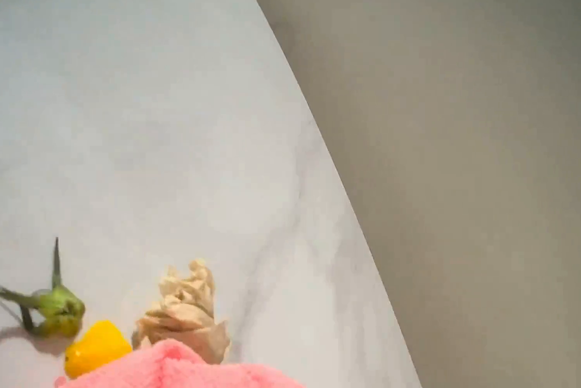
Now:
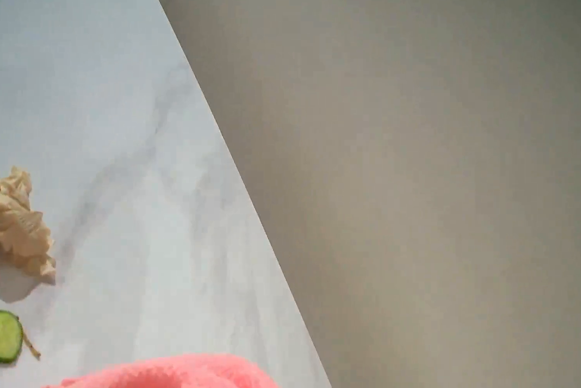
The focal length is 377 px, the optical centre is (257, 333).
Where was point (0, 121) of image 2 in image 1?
[165, 194]
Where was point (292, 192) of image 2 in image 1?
[415, 254]
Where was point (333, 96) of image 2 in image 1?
[464, 154]
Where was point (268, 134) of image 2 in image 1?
[392, 193]
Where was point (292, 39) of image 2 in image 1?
[420, 94]
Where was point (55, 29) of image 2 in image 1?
[205, 83]
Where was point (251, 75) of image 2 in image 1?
[375, 132]
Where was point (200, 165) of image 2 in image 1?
[335, 231]
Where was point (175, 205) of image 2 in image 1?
[320, 280]
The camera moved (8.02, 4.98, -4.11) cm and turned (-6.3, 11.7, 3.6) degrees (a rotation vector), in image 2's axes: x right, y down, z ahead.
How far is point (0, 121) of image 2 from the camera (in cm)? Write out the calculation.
Match in image 1: (165, 194)
Lens distortion: too large to triangulate
Depth by eye ≈ 24.4 cm
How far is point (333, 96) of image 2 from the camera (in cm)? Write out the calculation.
Match in image 1: (464, 154)
Lens distortion: too large to triangulate
Depth by eye ≈ 77.8 cm
